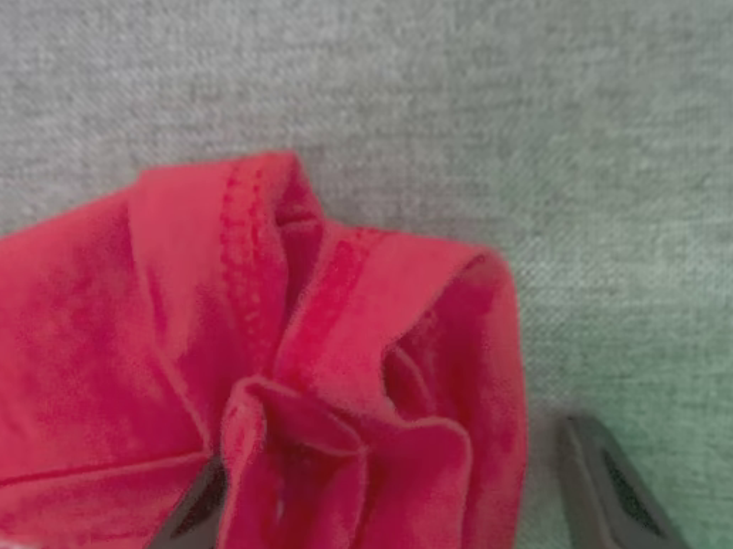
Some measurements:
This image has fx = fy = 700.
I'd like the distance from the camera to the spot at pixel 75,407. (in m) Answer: 0.095 m
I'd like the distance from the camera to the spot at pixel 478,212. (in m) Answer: 0.088 m
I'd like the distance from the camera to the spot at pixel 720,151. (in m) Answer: 0.082 m
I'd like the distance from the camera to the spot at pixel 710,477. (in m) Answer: 0.079 m
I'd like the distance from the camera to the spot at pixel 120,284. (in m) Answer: 0.094 m
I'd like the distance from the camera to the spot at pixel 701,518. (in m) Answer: 0.080 m
